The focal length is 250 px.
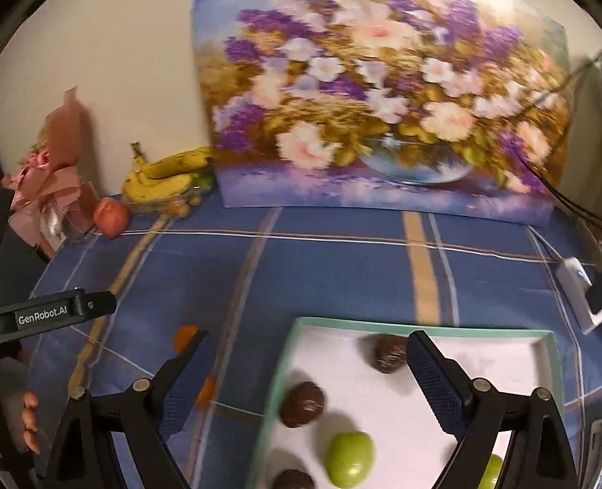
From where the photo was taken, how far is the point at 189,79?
35.0cm

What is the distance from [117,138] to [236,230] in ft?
1.40

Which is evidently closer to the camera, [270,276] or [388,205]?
[270,276]

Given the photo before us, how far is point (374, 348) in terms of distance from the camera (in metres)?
0.20

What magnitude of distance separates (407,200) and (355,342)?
228 millimetres

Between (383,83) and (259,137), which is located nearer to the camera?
(383,83)

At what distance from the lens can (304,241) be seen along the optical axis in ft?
1.10

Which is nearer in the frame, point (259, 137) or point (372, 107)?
point (372, 107)

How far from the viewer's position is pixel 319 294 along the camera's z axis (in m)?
0.27

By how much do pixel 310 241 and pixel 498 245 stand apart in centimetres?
28.4

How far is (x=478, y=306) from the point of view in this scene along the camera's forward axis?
22.6 cm

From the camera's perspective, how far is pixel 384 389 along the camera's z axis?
191 mm

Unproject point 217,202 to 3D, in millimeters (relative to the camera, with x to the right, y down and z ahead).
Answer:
(-153, -79, 441)

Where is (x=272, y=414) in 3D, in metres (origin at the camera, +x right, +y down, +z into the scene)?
(-0.025, 0.140, 0.171)

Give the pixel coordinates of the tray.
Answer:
(424, 330)

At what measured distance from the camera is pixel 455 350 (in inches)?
7.90

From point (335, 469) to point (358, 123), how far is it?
1.232 ft

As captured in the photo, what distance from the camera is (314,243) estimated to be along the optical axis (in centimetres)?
32.9
